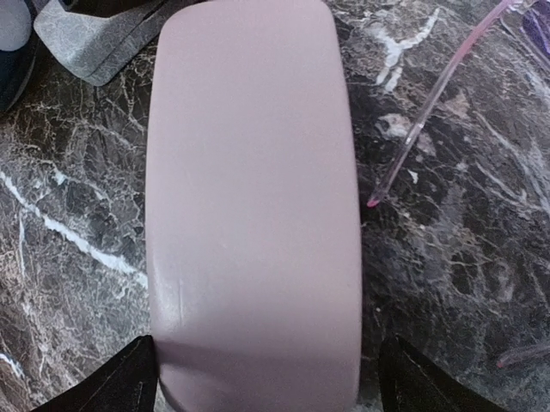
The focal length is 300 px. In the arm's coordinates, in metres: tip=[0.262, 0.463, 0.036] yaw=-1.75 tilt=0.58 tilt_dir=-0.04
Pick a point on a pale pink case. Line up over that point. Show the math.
Pale pink case: pixel (253, 205)
Spot straight below the gripper: (268, 356)
Offset right in the image ≈ -0.003 m
Offset up in the image ≈ 0.051 m
Image right, in the arm's axes = (cos(yaw), sin(yaw)) = (cos(-1.75), sin(-1.75)) = (-0.178, -0.984)
Image up, in the arm's axes = (-sin(yaw), cos(yaw)) = (0.984, -0.178)
Move = offset right · image right + offset up · image up = -0.003 · (-0.178, -0.984) + 0.051 · (0.984, -0.178) = (0.051, -0.006) m
Target = tip + move = (0.262, 0.463) + (0.051, -0.006) = (0.313, 0.457) m
Length of the move = √(0.051² + (-0.006)²) = 0.051 m
Lined up before moving (within 0.02 m)? 0.051 ≥ 0.02, so no
